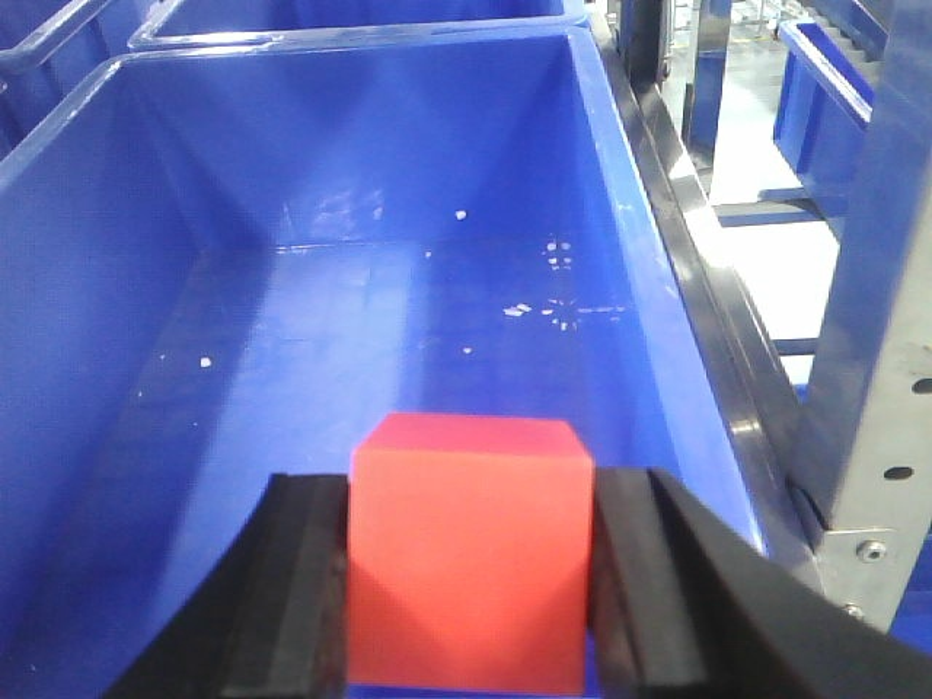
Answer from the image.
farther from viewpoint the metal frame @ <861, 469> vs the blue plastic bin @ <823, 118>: blue plastic bin
